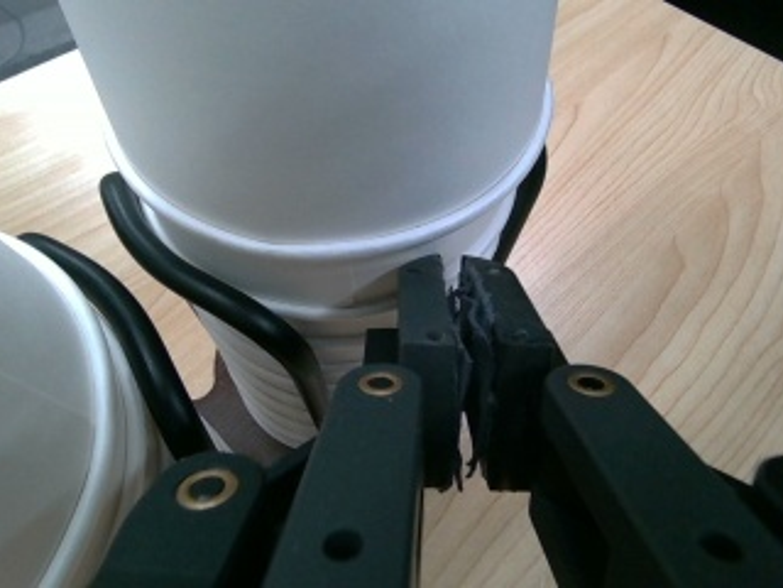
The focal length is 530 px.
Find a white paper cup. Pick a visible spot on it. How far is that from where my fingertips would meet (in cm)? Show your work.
Where the fingertips would meet: at (444, 329), depth ≈ 11.4 cm
White paper cup: at (324, 118), depth ≈ 7.6 cm
Forward = object depth - fingertip depth = 7.6 - 11.4 = -3.8 cm
Right of the fingertips ≈ -2.0 cm
Down from the fingertips ≈ -3.3 cm
Distance = sqrt(forward^2 + right^2 + down^2) = sqrt((-3.8)^2 + (-2.0)^2 + (-3.3)^2) = 5.4 cm
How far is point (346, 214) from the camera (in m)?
0.091
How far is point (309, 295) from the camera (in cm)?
10.5
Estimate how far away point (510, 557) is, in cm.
19.8
